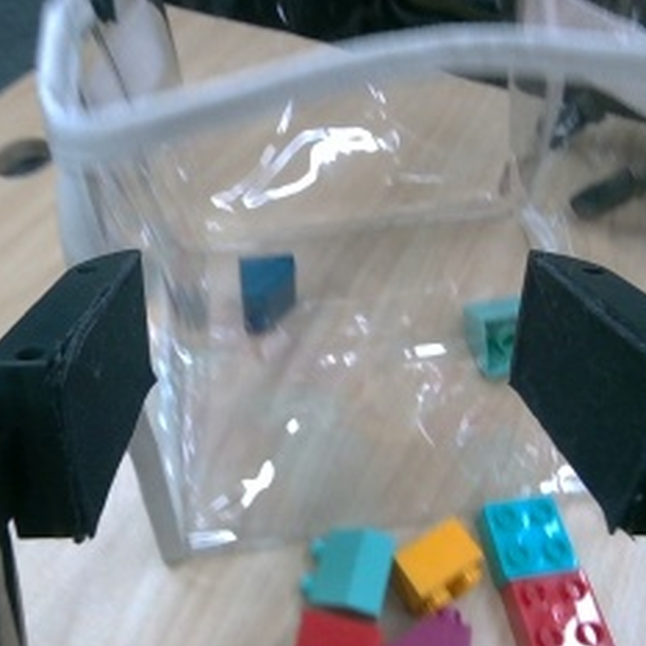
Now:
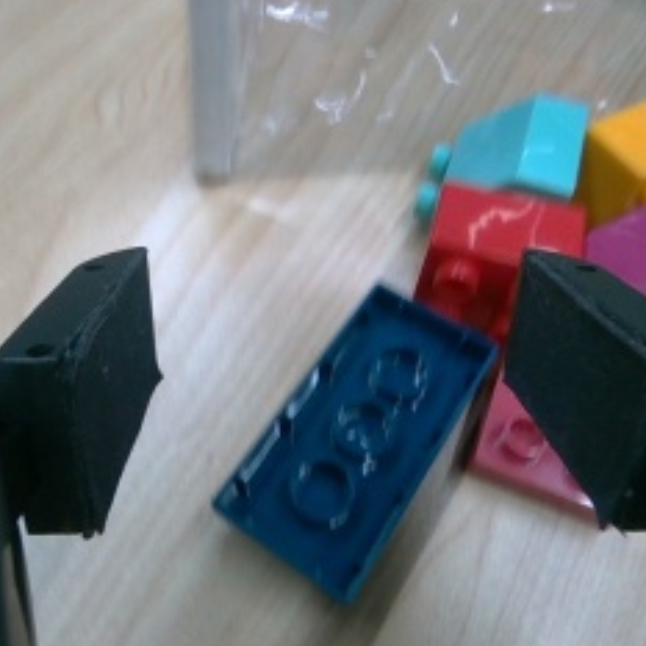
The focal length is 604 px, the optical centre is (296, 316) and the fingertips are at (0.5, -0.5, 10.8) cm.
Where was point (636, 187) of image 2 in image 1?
[419, 602]
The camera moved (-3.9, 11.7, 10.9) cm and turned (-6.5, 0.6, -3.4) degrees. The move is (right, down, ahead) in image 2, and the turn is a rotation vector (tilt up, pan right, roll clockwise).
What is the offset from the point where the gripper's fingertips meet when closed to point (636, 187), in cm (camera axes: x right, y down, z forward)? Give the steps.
In image 1: (419, 602)
Lens distortion: small
With the camera's turn undone = (419, 602) rotated by (6.5, -0.6, 3.4) degrees = (393, 528)
Shift in y = 528 - 187 = 341 px
Pixels from centre = 528 - 316 = 212 px
Depth = (focal length * move down - pixels from centre * move ahead) / shift = (604 * 11.7 - 212 * 10.9) / 341 = (7066.8 - 2310.8) / 341 = 4756 / 341 = 13.9 cm
Right of the camera = (x - centre x) * depth / focal length = (636 - 296) * 13.9 / 604 = 7.8 cm
Down from the camera = (y - centre y) * depth / focal length = (187 - 316) * 13.9 / 604 = -3.0 cm
From the fingertips = (right, down, depth) - fingertips = (7.8, -3.0, 13.9) - (0.5, -0.5, 10.8) = (7.3, -2.5, 3.1) cm
If I closed now, would that point be between the fingertips? no
